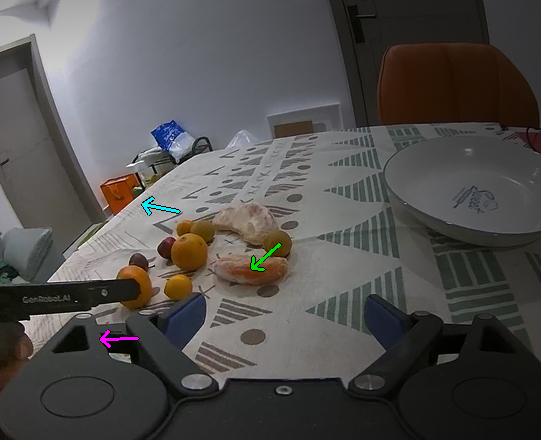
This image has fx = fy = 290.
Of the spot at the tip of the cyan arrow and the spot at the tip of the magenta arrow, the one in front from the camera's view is the spot at the tip of the magenta arrow.
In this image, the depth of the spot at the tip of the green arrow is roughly 247mm.
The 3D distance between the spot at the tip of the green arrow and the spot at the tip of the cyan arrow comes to 340mm.
